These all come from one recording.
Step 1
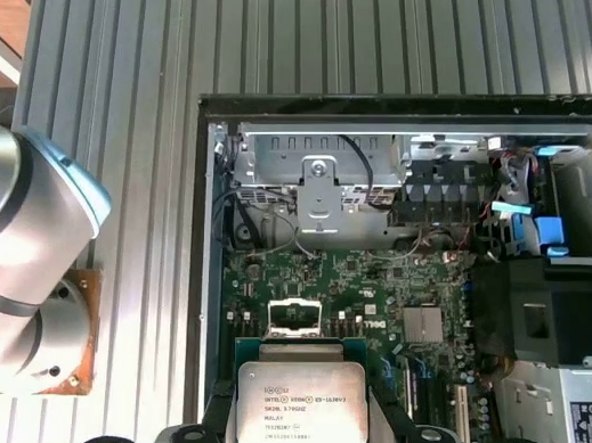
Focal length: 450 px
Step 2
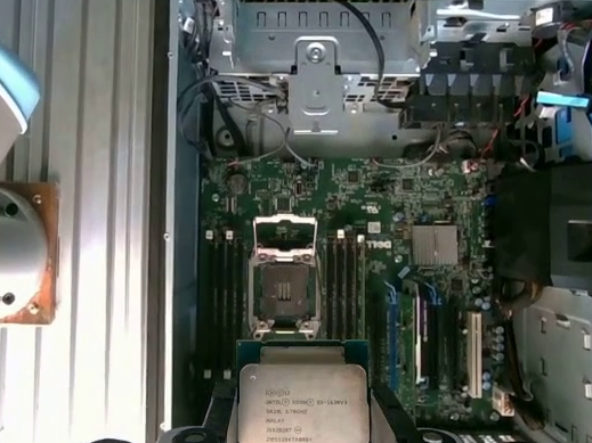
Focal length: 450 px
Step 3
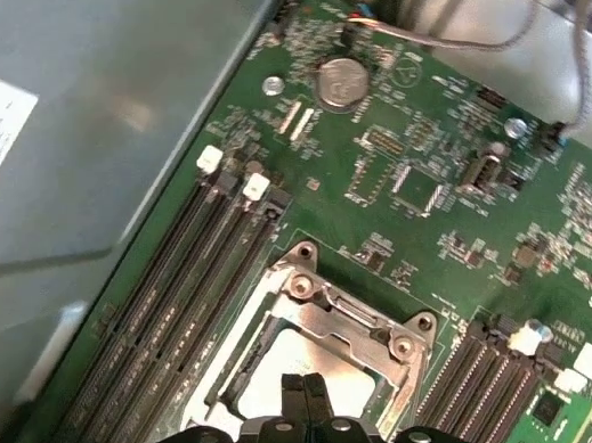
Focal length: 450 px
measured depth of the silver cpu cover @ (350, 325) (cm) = 17.8
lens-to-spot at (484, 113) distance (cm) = 18.7
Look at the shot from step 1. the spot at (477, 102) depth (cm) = 46.5
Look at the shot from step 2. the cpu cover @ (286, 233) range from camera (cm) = 48.2
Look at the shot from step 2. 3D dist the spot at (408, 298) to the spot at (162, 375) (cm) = 26.3
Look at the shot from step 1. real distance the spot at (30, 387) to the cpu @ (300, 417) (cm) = 50.8
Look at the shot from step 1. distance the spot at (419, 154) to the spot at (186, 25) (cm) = 40.3
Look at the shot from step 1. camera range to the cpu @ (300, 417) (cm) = 14.7
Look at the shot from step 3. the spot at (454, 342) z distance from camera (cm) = 18.5
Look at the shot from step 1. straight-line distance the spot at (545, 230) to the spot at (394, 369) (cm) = 23.2
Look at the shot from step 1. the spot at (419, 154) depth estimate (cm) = 52.6
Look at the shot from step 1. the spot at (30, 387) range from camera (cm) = 52.2
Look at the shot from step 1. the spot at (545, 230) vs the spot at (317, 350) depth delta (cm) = 29.2
